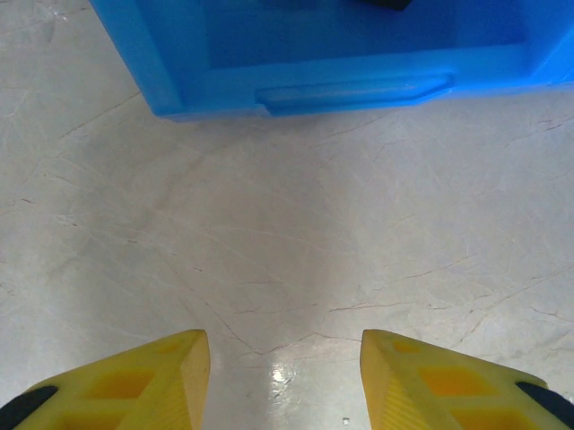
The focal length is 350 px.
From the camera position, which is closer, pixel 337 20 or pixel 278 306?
pixel 337 20

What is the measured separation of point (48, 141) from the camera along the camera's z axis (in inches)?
7.23

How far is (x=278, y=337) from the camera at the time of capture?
0.667ft

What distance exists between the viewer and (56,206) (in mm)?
189

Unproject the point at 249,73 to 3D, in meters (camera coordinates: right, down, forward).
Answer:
(-0.012, -0.052, 0.129)

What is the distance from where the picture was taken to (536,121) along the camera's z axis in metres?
0.187

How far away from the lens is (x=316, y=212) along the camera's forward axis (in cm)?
19.3

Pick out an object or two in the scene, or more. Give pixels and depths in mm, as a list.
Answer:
- bin [314, 85]: 131 mm

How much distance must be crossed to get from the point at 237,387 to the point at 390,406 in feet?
0.521

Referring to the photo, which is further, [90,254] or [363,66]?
[90,254]

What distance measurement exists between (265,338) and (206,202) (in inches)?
3.36

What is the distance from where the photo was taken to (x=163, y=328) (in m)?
0.201

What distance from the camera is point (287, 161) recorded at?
0.617 feet

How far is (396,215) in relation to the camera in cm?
19.4

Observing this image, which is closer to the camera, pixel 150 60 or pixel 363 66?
pixel 150 60

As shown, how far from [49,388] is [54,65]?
6.89 inches

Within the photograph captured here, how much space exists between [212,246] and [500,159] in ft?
0.541

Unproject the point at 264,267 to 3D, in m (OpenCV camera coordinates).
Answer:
(-0.010, 0.029, 0.197)
